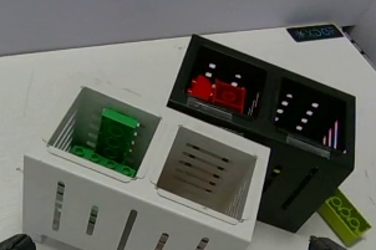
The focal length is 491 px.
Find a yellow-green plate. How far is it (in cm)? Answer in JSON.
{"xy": [344, 216], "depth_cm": 57.5}
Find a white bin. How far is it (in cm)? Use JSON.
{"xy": [126, 228], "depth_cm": 41.5}
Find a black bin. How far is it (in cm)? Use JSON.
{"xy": [297, 188], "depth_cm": 50.7}
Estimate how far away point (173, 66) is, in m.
0.670
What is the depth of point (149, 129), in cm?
44.2
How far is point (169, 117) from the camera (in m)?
0.435
